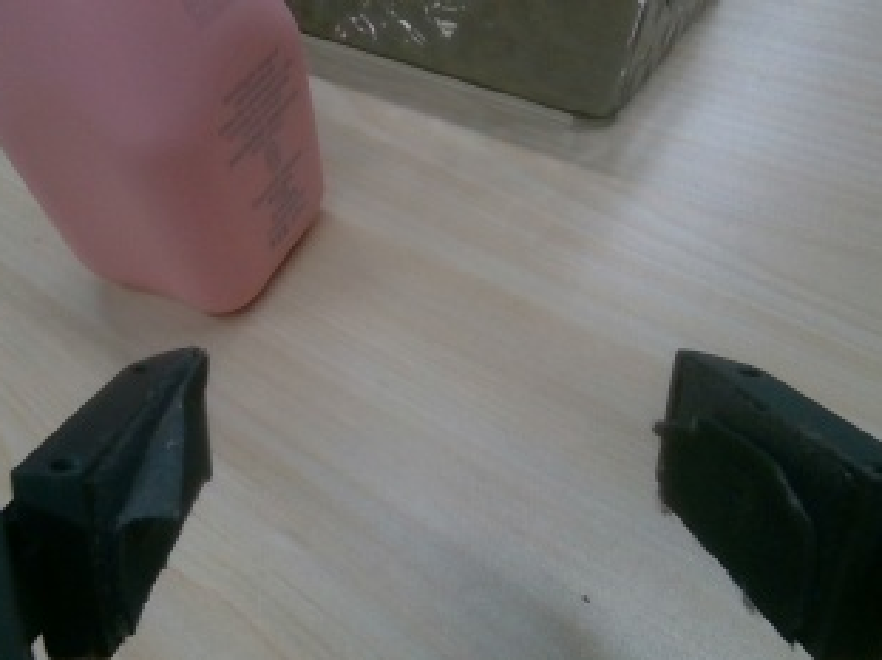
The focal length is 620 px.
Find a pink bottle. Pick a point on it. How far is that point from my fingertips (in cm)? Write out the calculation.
Where the fingertips would meet: pixel (424, 387), depth ≈ 11.2 cm
Pink bottle: pixel (146, 92), depth ≈ 13.3 cm
Ahead = object depth - fingertip depth = 13.3 - 11.2 = 2.1 cm
Right of the fingertips ≈ -5.8 cm
Down from the fingertips ≈ -6.2 cm
Total distance = sqrt(ahead^2 + right^2 + down^2) = sqrt(2.1^2 + (-5.8)^2 + (-6.2)^2) = 8.7 cm
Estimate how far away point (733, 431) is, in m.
0.081
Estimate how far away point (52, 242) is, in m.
0.221
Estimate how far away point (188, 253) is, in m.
0.165
